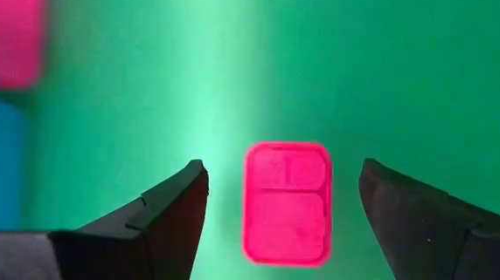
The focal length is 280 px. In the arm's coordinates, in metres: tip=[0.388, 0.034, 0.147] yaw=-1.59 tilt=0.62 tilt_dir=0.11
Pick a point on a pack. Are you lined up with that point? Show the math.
Pack: pixel (287, 203)
Spot straight below the gripper: (284, 182)
Gap right in the image ≈ 0.001 m
Gap up in the image ≈ -0.011 m
Image right, in the arm's axes = (cos(yaw), sin(yaw)) = (cos(-1.59), sin(-1.59)) = (-0.019, -1.000)
Image up, in the arm's axes = (-sin(yaw), cos(yaw)) = (1.000, -0.019)
Move = gap right * image right + gap up * image up = 0.001 * (-0.019, -1.000) + (-0.011) * (1.000, -0.019) = (-0.011, -0.001) m
New position = tip + move = (0.388, 0.034) + (-0.011, -0.001) = (0.377, 0.033) m
Length of the move = sqrt((-0.011)^2 + (-0.001)^2) = 0.011 m
Lined up (within 0.02 m)? 0.011 < 0.02, so yes
